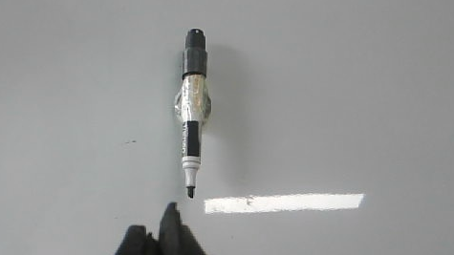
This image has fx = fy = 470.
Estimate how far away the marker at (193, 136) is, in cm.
38.0
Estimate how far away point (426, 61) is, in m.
0.387
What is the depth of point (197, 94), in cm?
36.6
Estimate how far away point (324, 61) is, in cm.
39.0
